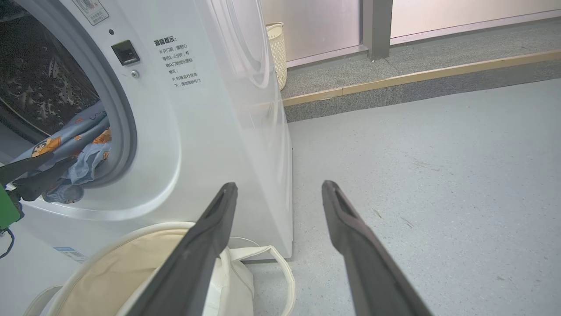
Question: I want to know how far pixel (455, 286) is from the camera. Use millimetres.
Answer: 402 mm

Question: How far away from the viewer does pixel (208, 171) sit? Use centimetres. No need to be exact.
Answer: 32 cm

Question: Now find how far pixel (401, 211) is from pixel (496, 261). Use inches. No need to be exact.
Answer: 8 in

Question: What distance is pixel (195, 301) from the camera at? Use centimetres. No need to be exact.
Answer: 6 cm

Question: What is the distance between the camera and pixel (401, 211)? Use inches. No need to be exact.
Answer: 22 in

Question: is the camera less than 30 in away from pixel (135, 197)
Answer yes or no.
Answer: Yes

